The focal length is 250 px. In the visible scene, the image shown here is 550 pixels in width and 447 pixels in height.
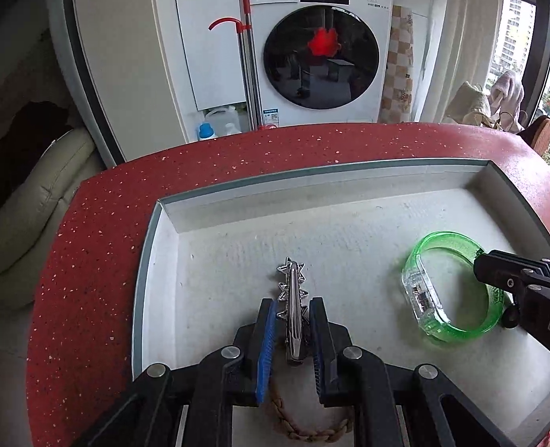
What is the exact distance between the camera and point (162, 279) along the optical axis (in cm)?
13.6

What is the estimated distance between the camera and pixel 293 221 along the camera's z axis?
0.171 metres

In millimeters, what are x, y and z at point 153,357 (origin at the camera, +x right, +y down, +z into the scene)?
(-63, 65, 99)

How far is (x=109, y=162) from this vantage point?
0.767m

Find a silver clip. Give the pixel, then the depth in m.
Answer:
(291, 309), 0.120 m

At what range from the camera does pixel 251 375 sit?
2.60 inches

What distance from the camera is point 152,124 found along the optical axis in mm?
699

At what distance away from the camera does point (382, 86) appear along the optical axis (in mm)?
950

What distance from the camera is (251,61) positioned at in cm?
69.1

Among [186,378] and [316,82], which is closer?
[186,378]

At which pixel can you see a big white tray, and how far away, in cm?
(148,273), 12.2 cm

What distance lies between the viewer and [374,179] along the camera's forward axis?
0.167 meters

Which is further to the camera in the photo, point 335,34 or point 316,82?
point 316,82

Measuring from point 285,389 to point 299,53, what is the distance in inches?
41.68

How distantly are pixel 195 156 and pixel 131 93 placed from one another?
24.10 inches

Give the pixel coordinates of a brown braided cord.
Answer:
[310,433]

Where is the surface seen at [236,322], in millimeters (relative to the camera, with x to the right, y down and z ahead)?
(-22, 55, 129)

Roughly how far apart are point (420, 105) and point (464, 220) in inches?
49.55

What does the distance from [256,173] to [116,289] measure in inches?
6.09

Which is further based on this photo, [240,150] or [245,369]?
[240,150]
